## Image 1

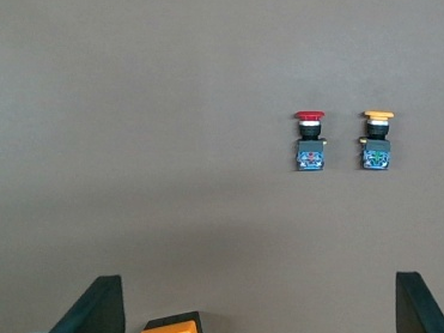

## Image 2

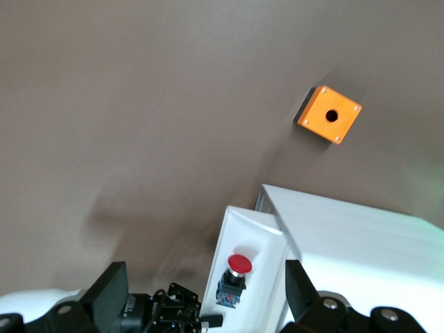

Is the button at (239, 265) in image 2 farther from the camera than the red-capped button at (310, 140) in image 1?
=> no
